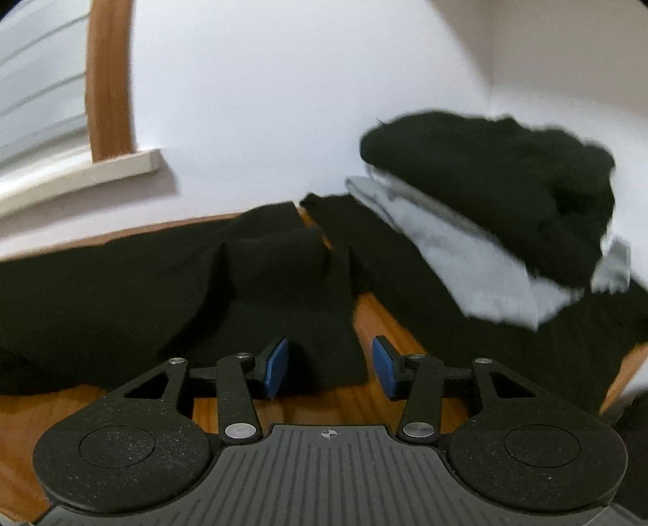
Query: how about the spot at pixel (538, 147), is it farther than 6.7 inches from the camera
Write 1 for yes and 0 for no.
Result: 1
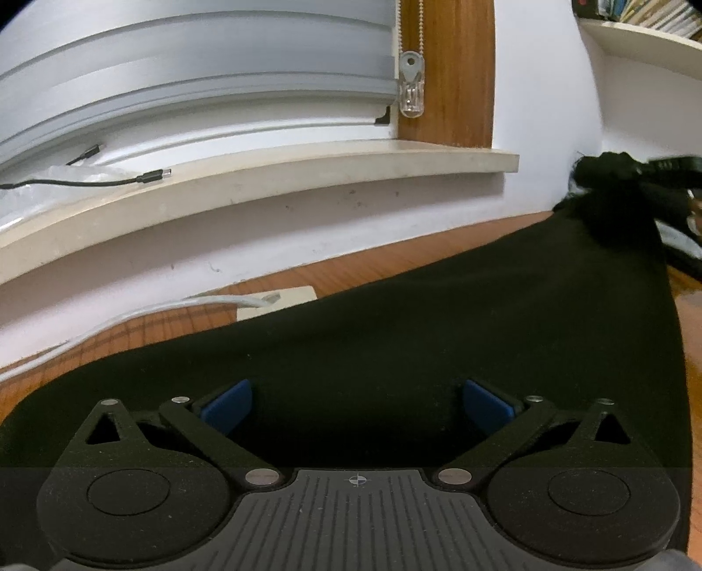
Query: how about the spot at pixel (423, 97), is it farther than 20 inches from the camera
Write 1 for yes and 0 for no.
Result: 0
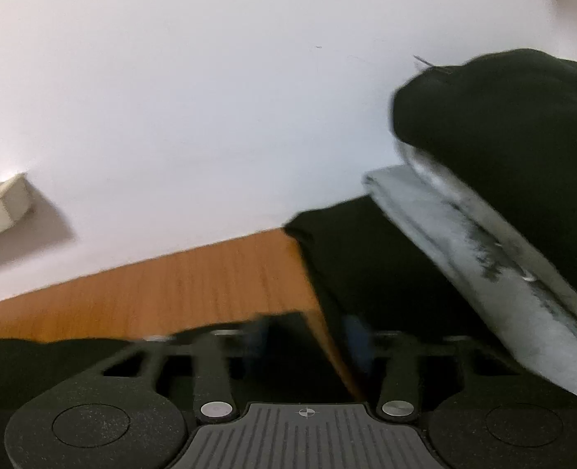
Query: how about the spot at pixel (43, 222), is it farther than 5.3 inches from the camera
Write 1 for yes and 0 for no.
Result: 1
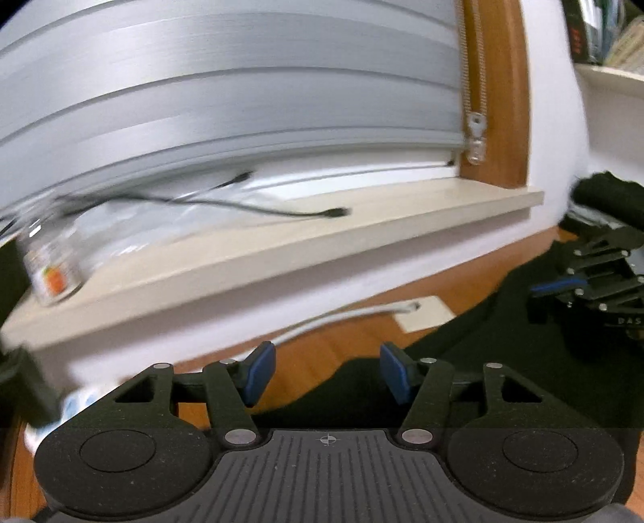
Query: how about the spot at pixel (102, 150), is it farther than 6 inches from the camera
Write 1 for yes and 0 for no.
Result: 1
